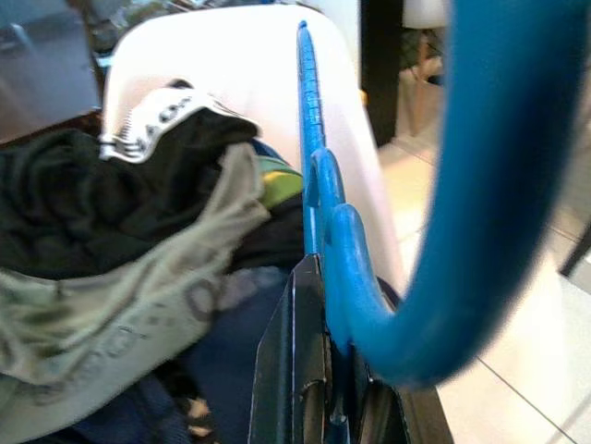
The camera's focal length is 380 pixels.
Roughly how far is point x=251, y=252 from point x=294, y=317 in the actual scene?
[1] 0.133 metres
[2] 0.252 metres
1
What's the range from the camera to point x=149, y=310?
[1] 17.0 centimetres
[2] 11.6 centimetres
1
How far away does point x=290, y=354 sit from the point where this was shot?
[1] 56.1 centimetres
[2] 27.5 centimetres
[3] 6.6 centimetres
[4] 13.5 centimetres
3
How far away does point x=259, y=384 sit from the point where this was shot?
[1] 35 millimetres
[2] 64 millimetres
2
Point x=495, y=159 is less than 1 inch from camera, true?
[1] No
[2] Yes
1
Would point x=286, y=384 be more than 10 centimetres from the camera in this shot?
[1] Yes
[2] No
2
